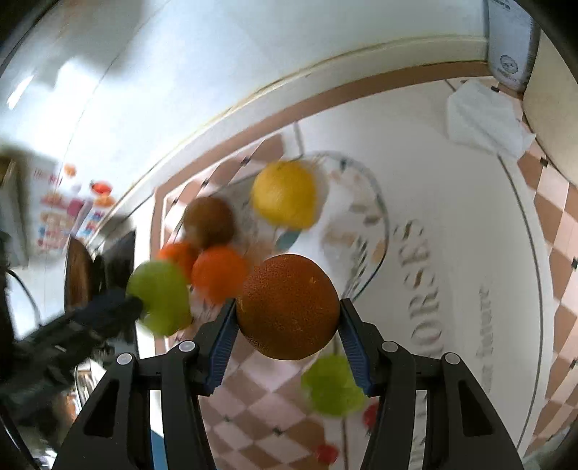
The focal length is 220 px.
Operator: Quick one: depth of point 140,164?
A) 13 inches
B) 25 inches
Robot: A
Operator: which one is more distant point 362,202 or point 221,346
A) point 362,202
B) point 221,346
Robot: A
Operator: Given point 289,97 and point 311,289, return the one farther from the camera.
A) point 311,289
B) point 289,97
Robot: B
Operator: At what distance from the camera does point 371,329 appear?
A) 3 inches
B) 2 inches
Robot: A
